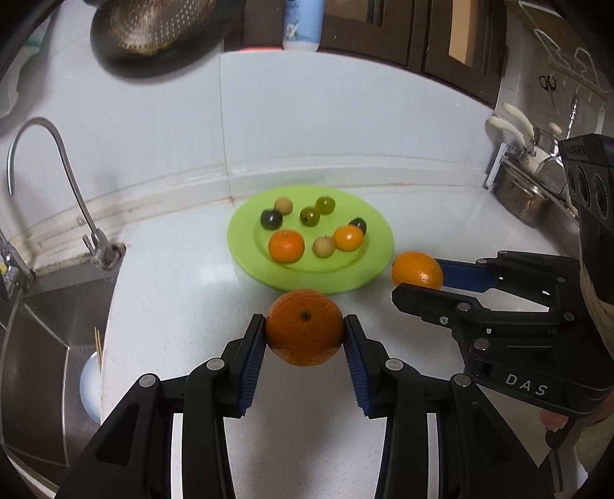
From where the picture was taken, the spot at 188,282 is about 25.3 centimeters away.
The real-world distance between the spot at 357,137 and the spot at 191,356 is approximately 41.5 centimeters.
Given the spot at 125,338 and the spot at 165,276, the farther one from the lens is the spot at 165,276.
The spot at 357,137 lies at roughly 37.6 centimeters from the camera.
